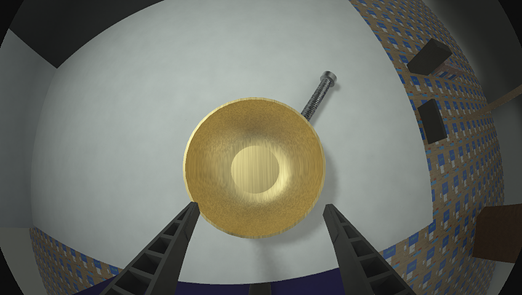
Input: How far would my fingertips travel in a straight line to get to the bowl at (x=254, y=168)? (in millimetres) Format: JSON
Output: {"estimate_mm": 97}
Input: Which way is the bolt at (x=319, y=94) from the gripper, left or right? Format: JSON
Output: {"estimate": "right"}
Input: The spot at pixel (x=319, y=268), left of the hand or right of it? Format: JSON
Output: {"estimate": "right"}
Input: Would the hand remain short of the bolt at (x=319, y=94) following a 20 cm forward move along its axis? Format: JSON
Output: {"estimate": false}
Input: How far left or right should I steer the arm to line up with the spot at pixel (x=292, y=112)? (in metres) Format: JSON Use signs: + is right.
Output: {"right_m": 0.03}
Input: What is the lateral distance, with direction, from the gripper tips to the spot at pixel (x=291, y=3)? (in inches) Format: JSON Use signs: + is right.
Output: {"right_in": 3}
